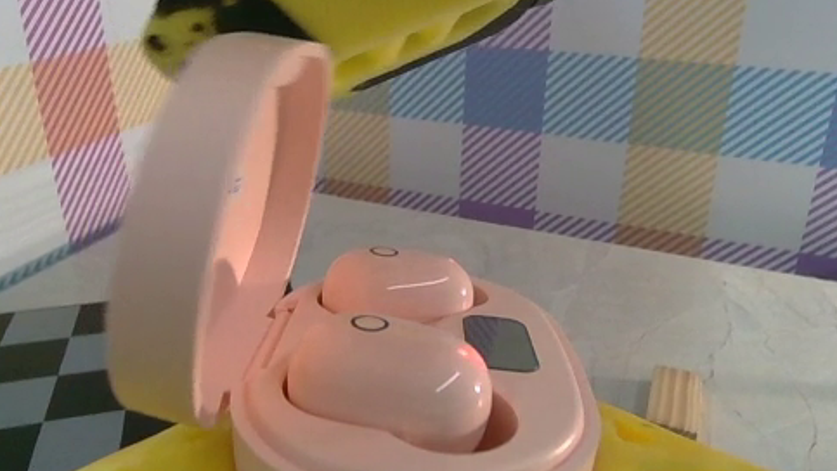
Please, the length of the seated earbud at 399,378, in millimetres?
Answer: 21 mm
